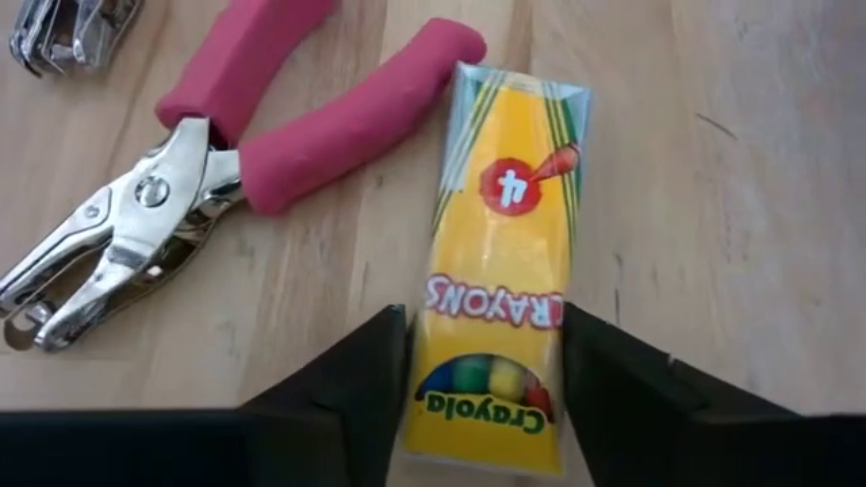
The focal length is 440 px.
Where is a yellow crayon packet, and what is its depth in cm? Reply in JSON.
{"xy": [499, 257], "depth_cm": 9.2}
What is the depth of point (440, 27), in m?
0.103
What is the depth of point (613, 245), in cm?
10.5
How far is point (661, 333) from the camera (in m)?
0.099
